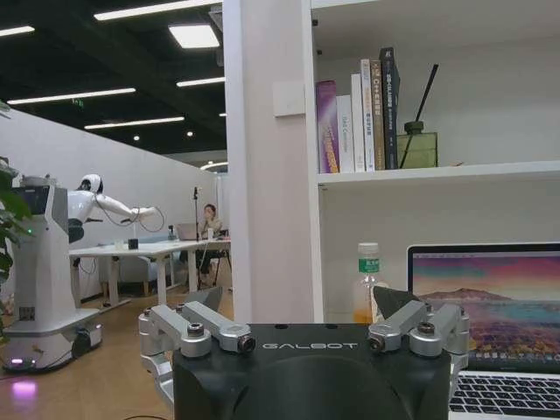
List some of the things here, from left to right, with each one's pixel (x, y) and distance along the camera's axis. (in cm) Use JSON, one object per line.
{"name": "grey sofa", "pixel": [143, 269], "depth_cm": 421.8}
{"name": "white table", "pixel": [159, 250], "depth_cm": 319.2}
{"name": "silver laptop", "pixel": [185, 231], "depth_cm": 460.1}
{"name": "book", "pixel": [326, 107], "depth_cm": 73.2}
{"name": "book", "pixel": [344, 105], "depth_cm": 72.5}
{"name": "book", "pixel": [357, 108], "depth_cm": 71.5}
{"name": "book", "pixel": [365, 63], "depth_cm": 70.8}
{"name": "plastic bottle", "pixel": [365, 306], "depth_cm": 67.5}
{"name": "book", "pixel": [375, 64], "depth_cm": 70.5}
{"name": "book", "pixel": [389, 72], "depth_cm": 70.1}
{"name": "silver laptop", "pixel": [509, 294], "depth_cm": 51.2}

